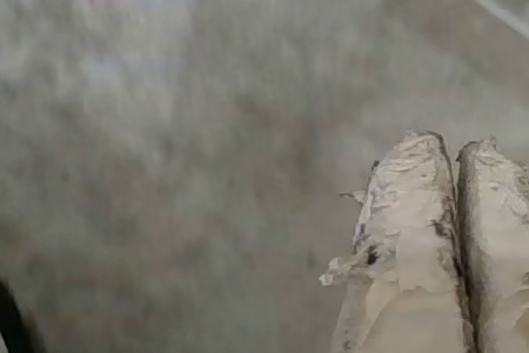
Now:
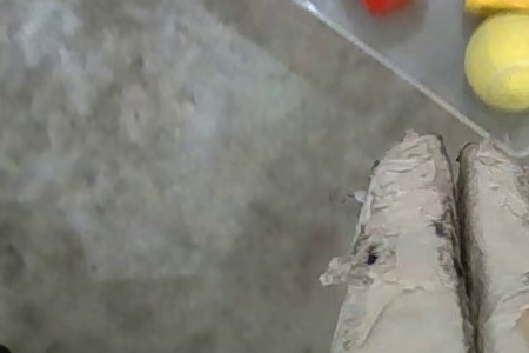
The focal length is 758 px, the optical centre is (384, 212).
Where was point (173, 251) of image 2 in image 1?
[152, 155]
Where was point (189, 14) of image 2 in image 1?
out of view
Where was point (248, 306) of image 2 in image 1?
[242, 212]
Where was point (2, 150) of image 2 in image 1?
out of view
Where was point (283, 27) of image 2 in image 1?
out of view
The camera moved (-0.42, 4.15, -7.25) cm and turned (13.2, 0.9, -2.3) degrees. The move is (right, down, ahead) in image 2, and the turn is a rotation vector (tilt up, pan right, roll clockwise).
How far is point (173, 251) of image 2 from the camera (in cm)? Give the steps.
Same point in image 1: (152, 155)
Lens distortion: small
Without the rotation = (152, 155) rotated by (-13.2, -0.9, 2.3) degrees = (136, 321)
Disparity in y = 321 - 251 = 70 px
Pixels from centre = 321 - 212 = 109 px
Depth = (focal length * move down - pixels from centre * move ahead) / disparity = (758 * 4.15 - 109 * (-7.25)) / 70 = (3145.7 - (-790.25)) / 70 = 3935.95 / 70 = 56.2 cm
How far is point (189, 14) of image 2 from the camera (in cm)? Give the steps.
Same point in image 1: out of view, so can't triangulate
Estimated depth ~ 56.0 cm
